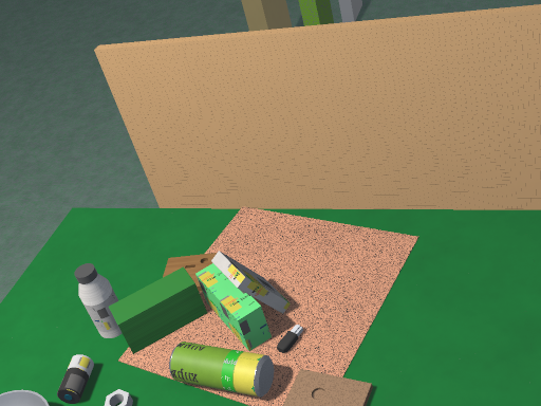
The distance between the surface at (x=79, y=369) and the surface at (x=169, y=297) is 16 cm.
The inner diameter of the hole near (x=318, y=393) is 2 cm.
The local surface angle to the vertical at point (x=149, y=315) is 1°.
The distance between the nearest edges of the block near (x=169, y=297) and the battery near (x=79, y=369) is 5 cm.
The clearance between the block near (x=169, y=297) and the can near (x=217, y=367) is 7 cm.
